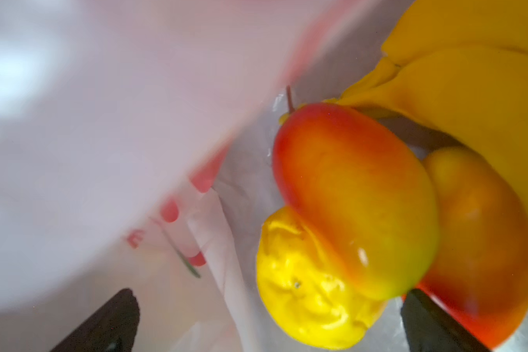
Q: For the next grasp on the bumpy lemon at (x=322, y=313), shift left or shift right?
A: Right, that's it.
Q: Along the approach vector, what's the offset from the TCP to the bumpy lemon at (x=322, y=313), in inches?
A: 0.4 inches ahead.
Q: Does the robot need to move its hand up or down, as its camera sees things, to point at the bumpy lemon at (x=322, y=313)?
A: The answer is down.
